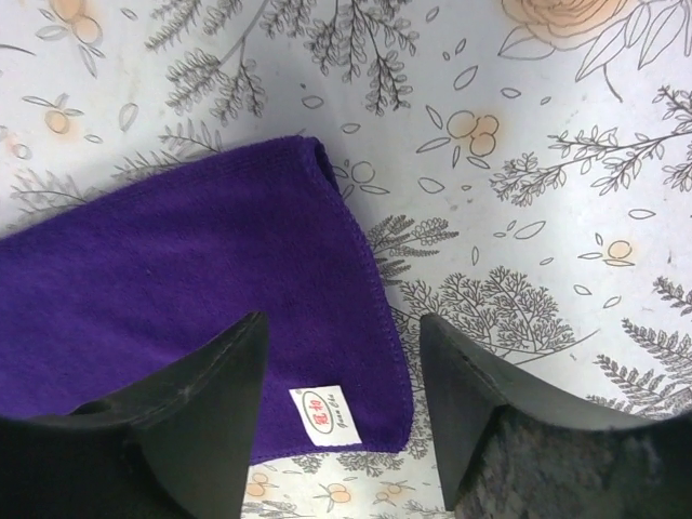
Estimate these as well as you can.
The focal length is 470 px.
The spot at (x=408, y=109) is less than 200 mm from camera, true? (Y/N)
Y

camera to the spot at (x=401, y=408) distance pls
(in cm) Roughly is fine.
20

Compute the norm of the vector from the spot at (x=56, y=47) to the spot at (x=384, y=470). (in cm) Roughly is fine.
23

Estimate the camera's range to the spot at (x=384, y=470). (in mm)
233

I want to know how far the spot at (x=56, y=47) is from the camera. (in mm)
163

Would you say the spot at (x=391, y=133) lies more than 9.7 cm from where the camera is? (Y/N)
Y

